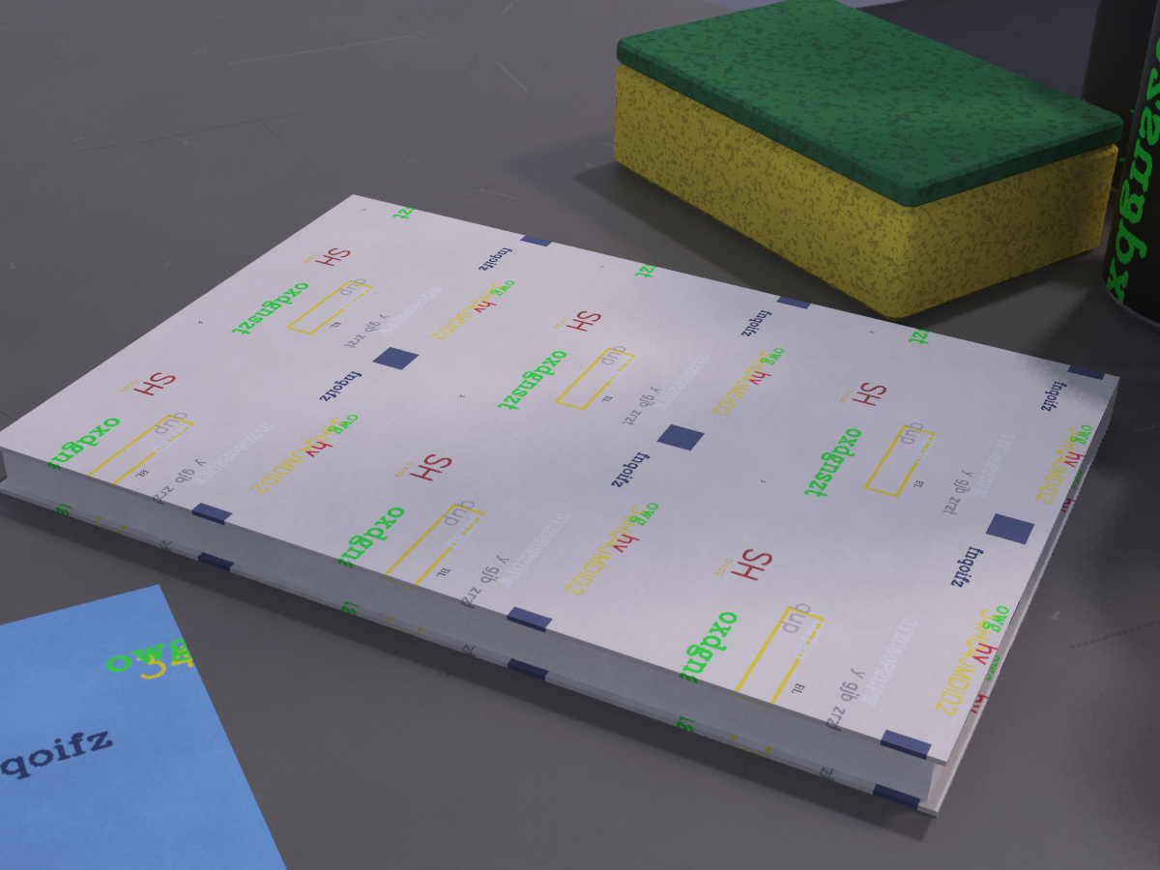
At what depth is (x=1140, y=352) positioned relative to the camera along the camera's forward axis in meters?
0.376

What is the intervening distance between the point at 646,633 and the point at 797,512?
0.146 ft

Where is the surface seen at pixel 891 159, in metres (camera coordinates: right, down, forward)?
(0.070, -0.061, 0.376)

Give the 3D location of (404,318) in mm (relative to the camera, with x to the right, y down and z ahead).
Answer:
(-37, -25, 359)

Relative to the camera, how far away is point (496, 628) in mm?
280

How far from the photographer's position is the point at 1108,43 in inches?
16.84

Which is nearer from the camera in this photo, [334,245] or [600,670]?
[600,670]

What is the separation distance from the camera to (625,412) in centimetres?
32.9

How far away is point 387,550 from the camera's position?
0.290 meters

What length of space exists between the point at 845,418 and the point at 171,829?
160mm

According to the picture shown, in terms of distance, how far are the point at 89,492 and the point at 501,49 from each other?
264mm

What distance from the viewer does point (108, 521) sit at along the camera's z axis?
0.313 meters

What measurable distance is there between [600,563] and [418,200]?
17.6 centimetres

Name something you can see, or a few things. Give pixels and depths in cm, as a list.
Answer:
- sponge (865,150): 38.0 cm

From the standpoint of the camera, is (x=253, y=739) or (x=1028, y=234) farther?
(x=1028, y=234)

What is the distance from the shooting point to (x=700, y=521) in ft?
0.980

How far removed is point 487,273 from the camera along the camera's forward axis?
378 millimetres

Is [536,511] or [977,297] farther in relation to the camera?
[977,297]
